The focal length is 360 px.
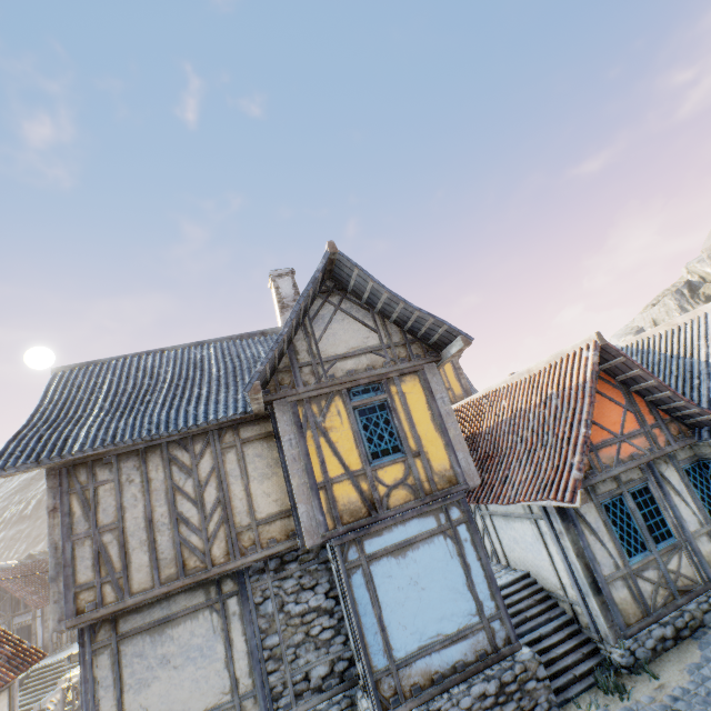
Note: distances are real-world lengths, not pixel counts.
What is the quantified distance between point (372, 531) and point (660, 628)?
6263 mm

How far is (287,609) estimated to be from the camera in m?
7.70

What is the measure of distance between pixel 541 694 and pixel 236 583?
6218 millimetres

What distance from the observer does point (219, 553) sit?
7316mm

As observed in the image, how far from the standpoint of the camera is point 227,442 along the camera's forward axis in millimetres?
8109

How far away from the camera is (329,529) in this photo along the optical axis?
23.3 ft

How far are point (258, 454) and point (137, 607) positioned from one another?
12.1ft

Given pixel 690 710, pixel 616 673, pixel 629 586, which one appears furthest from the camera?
pixel 629 586

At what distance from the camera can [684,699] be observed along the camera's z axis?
5961mm

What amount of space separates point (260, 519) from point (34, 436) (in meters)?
5.05

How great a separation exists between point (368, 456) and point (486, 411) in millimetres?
5928

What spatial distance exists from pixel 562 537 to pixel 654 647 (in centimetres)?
241

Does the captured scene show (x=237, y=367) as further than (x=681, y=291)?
No

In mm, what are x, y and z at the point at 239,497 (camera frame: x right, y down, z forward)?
(-2535, 3093, 7762)

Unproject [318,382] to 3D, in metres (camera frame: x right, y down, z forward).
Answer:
(-0.84, 0.62, 8.05)

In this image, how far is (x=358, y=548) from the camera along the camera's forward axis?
6992 millimetres

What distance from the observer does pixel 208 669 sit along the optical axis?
7.08 m

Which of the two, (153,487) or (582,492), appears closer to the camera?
(582,492)

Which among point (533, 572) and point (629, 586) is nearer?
point (629, 586)

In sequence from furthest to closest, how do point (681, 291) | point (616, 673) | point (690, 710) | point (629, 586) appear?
point (681, 291), point (629, 586), point (616, 673), point (690, 710)

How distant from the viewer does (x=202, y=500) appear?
7602 mm

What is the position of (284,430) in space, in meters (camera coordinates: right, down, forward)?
(-1.51, 1.60, 7.61)

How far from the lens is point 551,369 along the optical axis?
31.1 feet
